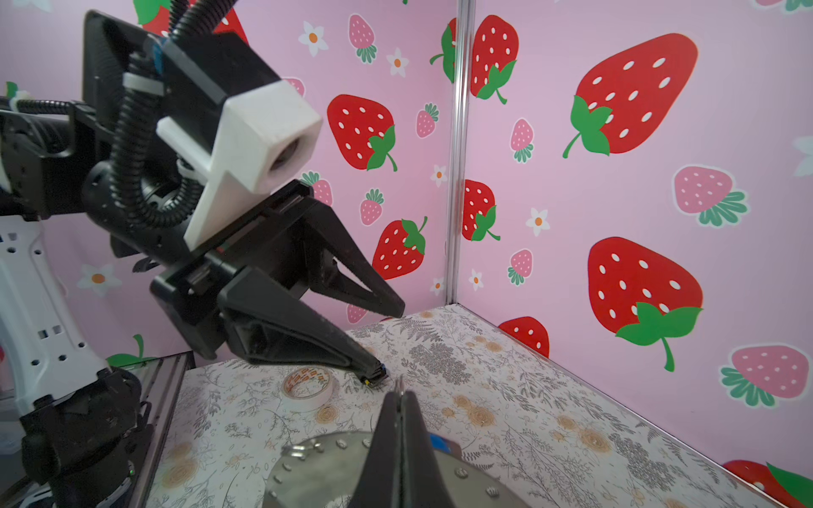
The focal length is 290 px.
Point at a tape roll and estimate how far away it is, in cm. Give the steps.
Position in the image: (309, 383)
Edges: (282, 389), (333, 389)
Apparent size = 333 - 282 = 51 px
True size ~ 9.5 cm
Distance = focal length * true size / apparent size = 290 * 9.5 / 51 = 54.0 cm
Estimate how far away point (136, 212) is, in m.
0.13
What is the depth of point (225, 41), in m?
0.10
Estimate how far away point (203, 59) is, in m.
0.09
